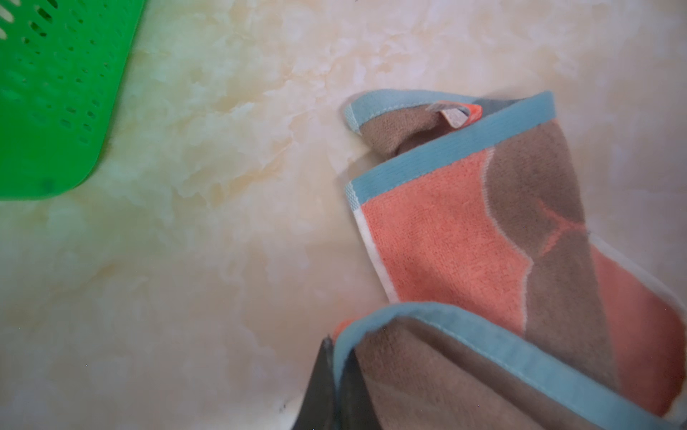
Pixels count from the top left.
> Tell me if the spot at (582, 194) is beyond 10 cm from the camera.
Yep.
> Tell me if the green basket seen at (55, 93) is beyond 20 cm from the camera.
Nope.
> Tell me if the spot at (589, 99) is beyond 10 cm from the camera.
Yep.
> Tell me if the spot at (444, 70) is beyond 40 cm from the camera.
Nope.
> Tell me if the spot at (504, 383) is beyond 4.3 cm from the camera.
Yep.
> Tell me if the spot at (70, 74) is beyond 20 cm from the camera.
Nope.
